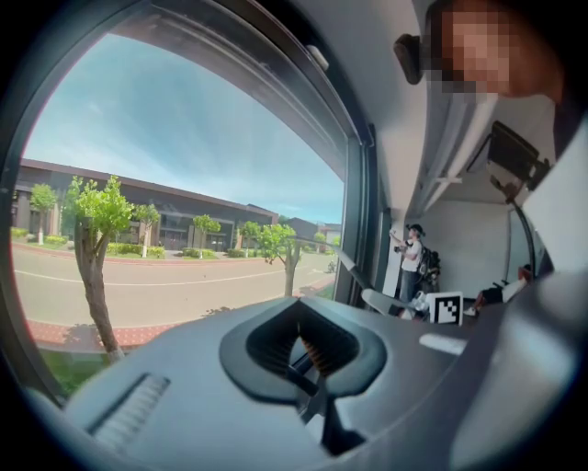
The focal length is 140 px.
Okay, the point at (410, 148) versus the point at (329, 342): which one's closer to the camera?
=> the point at (329, 342)
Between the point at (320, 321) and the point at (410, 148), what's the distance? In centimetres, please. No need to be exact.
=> 87 centimetres
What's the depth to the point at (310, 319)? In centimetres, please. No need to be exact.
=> 9 centimetres
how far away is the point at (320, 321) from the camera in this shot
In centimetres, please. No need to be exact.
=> 8 centimetres
